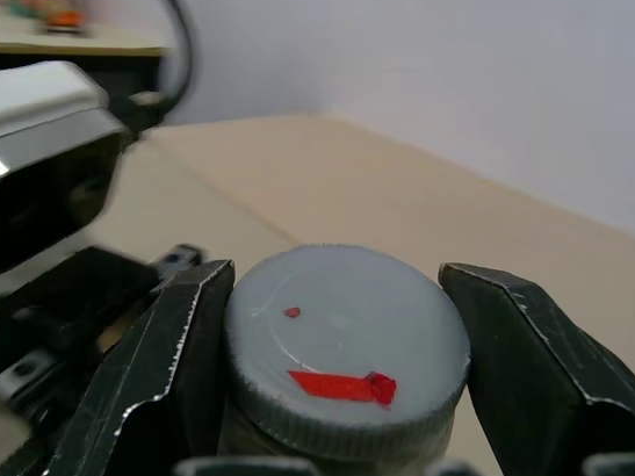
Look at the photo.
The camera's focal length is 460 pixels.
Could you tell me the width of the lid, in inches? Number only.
1.6
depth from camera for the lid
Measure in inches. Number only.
3.2
